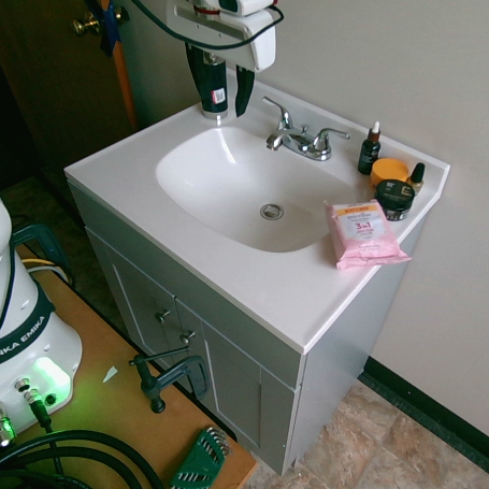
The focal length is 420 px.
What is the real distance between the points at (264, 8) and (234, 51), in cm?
7.7
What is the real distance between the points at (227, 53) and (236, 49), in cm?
2.2
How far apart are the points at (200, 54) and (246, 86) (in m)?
0.099
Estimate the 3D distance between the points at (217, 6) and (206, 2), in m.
0.019
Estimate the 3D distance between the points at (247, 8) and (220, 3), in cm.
4.4
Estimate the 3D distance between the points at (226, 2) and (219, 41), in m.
0.071
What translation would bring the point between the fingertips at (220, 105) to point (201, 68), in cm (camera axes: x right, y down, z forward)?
-2.9, -5.5, -2.4
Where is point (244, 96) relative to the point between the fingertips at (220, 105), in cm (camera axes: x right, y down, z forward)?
4.5, -0.1, -5.0
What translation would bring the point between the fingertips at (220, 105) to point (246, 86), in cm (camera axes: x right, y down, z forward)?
4.9, -1.2, -6.3
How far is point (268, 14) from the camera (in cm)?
57.7
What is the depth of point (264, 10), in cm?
56.8
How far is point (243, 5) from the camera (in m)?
0.545
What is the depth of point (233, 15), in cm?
56.8
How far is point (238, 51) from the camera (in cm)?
61.0
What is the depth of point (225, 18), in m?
0.592
